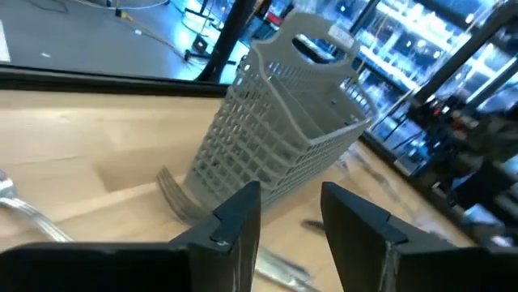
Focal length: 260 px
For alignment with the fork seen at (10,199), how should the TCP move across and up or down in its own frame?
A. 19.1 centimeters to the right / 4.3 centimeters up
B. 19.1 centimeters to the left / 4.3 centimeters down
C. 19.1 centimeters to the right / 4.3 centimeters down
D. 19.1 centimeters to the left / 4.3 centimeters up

B.

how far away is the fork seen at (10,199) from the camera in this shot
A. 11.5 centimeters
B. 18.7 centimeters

B.

